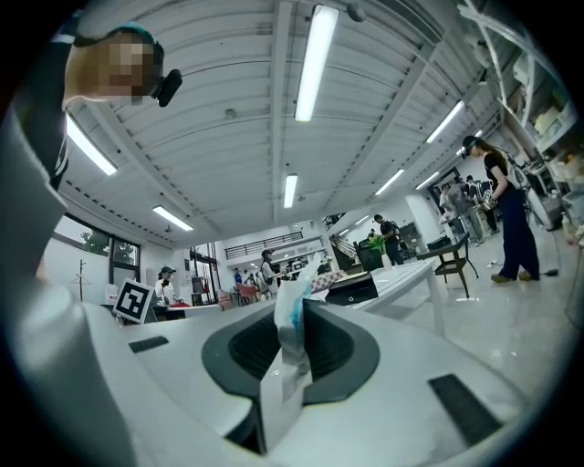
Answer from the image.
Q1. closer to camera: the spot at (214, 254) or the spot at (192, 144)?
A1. spot at (192, 144)

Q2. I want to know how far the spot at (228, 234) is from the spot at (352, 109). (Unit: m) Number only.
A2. 4.75

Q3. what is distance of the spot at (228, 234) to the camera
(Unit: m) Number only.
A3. 4.55

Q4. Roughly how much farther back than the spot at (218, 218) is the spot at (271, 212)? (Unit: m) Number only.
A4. 0.59

